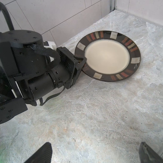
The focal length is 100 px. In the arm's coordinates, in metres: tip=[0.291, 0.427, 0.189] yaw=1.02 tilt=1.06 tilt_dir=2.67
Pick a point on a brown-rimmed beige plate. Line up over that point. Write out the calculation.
Brown-rimmed beige plate: at (107, 57)
Going straight down, the gripper lands at: (101, 156)
Error right in the image ≈ 0.037 m
Error up in the image ≈ 0.289 m
Image right, in the arm's axes = (cos(yaw), sin(yaw)) = (cos(1.02), sin(1.02)) = (0.523, 0.852)
Image up, in the arm's axes = (-sin(yaw), cos(yaw)) = (-0.852, 0.523)
Move = error right × image right + error up × image up = 0.037 × (0.523, 0.852) + 0.289 × (-0.852, 0.523) = (-0.227, 0.183) m
New position = tip + move = (0.291, 0.427) + (-0.227, 0.183) = (0.064, 0.610) m
Length of the move = √((-0.227)² + 0.183²) = 0.292 m
Lined up before the move (within 0.02 m)? 0.292 ≥ 0.02, so no
